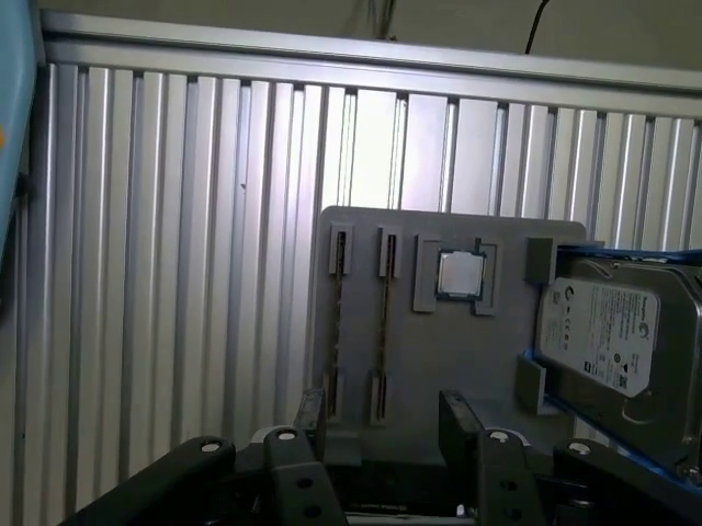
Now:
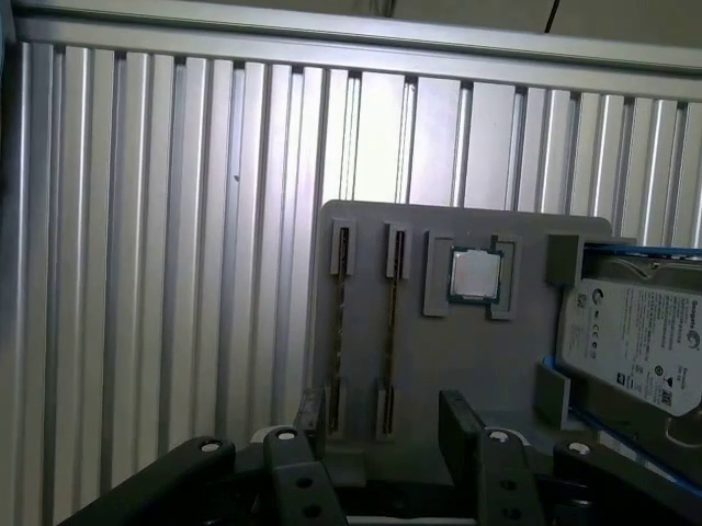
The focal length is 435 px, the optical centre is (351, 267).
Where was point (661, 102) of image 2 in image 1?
[631, 116]
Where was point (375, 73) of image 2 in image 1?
[370, 91]
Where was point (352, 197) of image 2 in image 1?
[349, 203]
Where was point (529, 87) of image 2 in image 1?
[510, 102]
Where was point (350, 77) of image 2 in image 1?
[347, 94]
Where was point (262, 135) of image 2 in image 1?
[267, 147]
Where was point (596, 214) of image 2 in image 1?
[572, 216]
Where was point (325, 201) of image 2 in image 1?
[324, 207]
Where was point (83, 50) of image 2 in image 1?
[105, 71]
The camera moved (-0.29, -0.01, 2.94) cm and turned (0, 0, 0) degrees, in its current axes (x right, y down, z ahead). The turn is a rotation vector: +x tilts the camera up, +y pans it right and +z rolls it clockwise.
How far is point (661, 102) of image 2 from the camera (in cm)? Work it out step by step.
Match in image 1: (631, 116)
Lens distortion: small
Corrected for the turn = (631, 116) rotated by (0, 0, 0) degrees = (631, 116)
Shift in x = 631 - 661 = -30 px
Pixels from centre = 631 - 351 = 280 px
Depth = (focal length * move right - pixels from centre * move ahead) / shift = (435 * (-0.29) - 280 * 2.94) / (-30) = (-126.15 - 823.2) / (-30) = -949.35 / (-30) = 31.6 cm
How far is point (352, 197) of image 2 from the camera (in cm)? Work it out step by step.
Match in image 1: (349, 203)
Lens distortion: small
Corrected for the turn = (349, 203) rotated by (0, 0, 0) degrees = (349, 203)
Shift in y = 203 - 197 = 6 px, too small to triangulate
Estimated depth: about 30.3 cm
